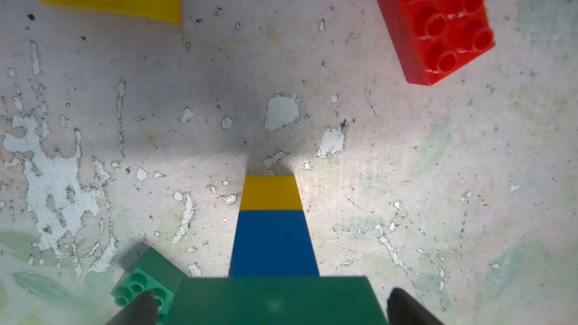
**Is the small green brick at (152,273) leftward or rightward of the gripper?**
left

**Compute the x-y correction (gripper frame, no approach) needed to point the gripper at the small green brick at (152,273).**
left by 78mm / down by 47mm

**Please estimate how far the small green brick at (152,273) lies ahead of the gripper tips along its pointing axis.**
46mm

